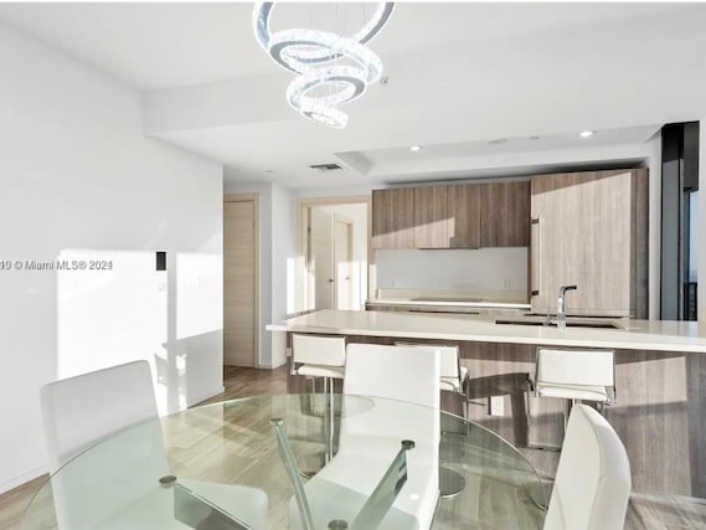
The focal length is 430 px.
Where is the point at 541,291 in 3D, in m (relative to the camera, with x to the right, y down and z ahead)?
(1.96, 0.27, 4.50)

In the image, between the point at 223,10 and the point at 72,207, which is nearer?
the point at 223,10

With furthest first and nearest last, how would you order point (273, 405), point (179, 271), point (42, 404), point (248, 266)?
1. point (248, 266)
2. point (179, 271)
3. point (273, 405)
4. point (42, 404)

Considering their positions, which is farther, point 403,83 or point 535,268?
point 535,268

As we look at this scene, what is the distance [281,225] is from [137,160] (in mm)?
2391

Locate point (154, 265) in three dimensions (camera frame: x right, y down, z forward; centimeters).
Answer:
(-159, 0, 344)

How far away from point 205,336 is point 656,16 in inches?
158

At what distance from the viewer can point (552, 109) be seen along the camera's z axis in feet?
9.21

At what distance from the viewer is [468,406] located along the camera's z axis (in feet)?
9.36

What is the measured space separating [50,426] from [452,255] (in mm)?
4717

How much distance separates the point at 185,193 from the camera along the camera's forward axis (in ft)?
12.3

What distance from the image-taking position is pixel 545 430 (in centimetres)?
273

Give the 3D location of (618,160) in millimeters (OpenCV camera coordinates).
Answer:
(2666, -1047, 4352)

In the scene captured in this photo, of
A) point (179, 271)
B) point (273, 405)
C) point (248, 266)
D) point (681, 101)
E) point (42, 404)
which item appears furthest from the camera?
point (248, 266)

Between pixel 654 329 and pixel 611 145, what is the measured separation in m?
2.29

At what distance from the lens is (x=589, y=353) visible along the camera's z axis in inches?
92.0

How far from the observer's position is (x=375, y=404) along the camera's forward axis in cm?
195

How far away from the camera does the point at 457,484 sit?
156cm

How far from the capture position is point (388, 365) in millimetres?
2091

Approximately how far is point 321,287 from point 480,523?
561 centimetres

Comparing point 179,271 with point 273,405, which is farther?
point 179,271

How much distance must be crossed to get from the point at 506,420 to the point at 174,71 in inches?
126

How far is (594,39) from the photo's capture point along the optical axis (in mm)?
2395
